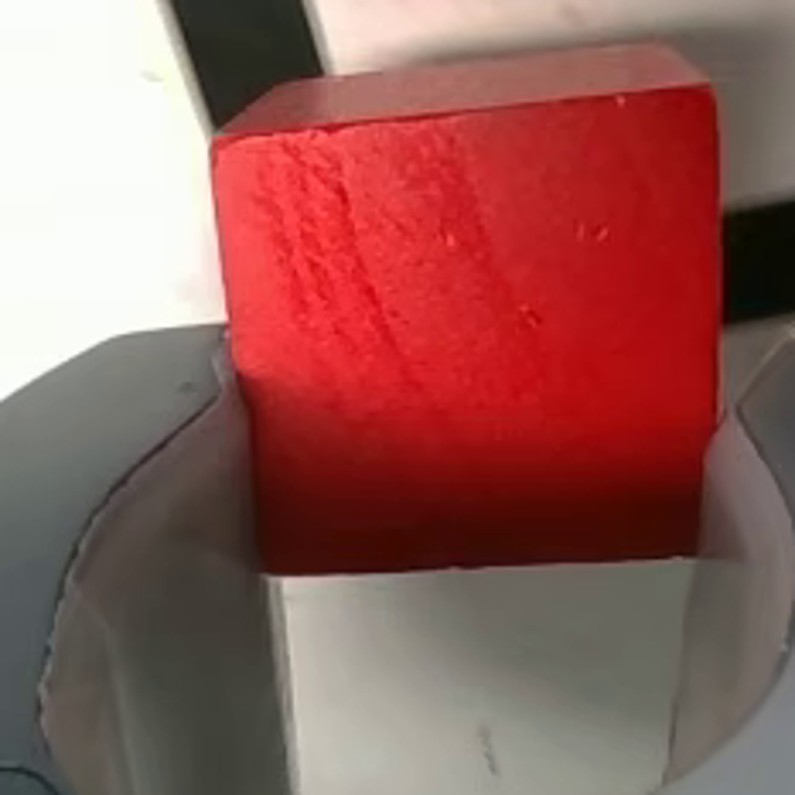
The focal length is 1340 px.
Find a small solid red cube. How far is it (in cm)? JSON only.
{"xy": [465, 250], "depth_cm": 10.5}
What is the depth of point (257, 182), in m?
0.107
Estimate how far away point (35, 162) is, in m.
0.185
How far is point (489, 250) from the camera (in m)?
0.105
